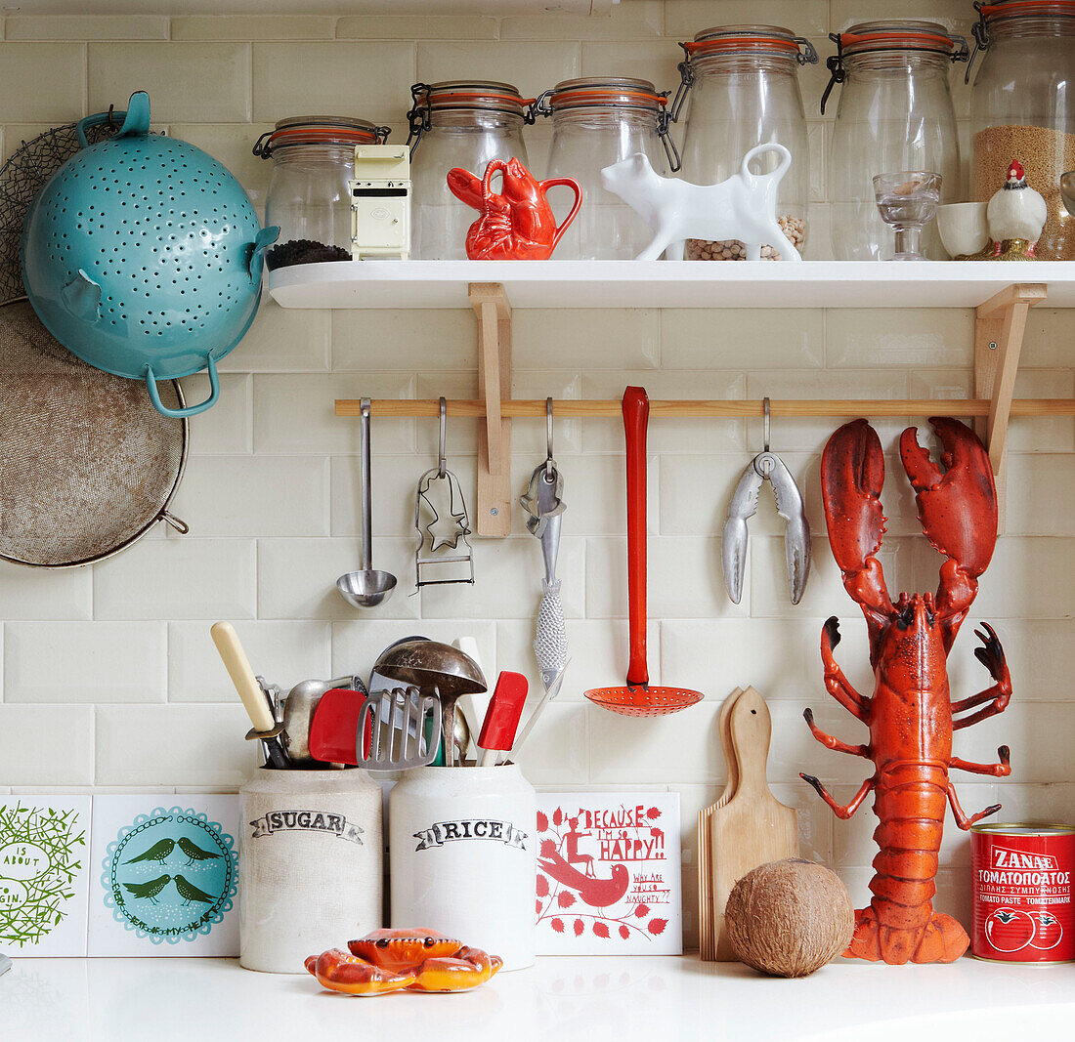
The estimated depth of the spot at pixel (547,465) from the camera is 1.78 m.
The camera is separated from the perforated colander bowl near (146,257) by 1.66 m.
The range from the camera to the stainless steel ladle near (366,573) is 1.77 m.
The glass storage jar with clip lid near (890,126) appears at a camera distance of 1.70 m.
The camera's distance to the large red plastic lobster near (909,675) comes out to 1.70 m.
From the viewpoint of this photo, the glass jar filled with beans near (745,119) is 1.69 m away.
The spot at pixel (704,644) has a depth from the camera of 1.79 m.
